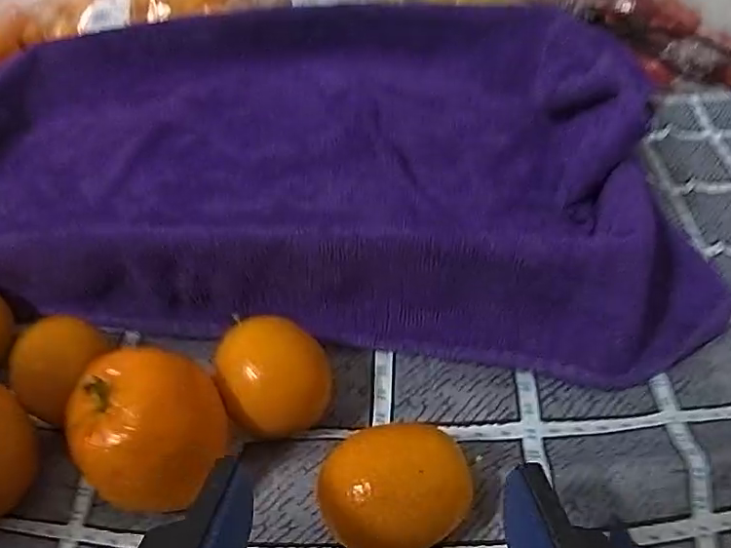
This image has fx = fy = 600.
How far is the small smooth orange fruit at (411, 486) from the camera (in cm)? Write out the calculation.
True size ~ 3.6 cm
Opposite edges: (320, 509), (470, 472)
Size in the image = sqrt((470 - 320)**2 + (509 - 472)**2) = 154 px
Distance from the camera = focal length * true size / size in the image = 600 * 3.6 / 154 = 14.0 cm
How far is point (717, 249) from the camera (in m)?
0.210
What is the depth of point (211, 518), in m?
0.094
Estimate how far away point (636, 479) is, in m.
0.143
